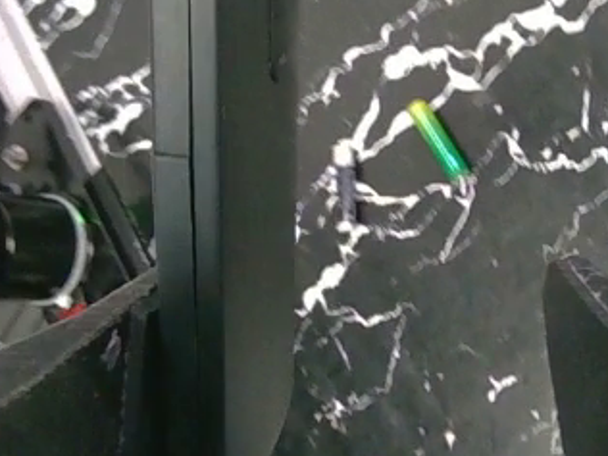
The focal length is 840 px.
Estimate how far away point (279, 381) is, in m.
0.134
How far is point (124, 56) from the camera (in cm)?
50.3
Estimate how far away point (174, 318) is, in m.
0.109
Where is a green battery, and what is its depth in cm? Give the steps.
Position in the image: (426, 118)
Edge pixels: (414, 100), (461, 177)
Size in pixels = sqrt((461 - 414)**2 + (177 - 100)**2) = 90 px
Actual size ~ 4.4 cm
Distance = focal length * actual size / size in pixels = 840 * 4.4 / 90 = 41.1 cm
